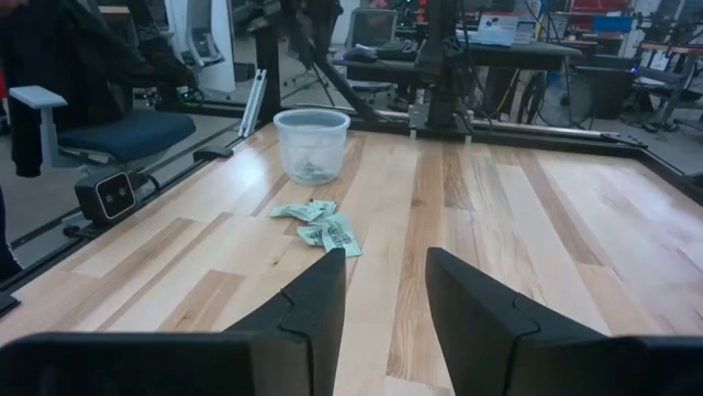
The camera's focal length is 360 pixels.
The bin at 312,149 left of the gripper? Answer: Yep
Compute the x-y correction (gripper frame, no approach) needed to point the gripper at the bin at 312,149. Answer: 6.4 cm to the left and 4.5 cm down
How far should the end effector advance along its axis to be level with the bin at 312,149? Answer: 36.7 cm
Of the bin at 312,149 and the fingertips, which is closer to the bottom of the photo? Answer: The fingertips
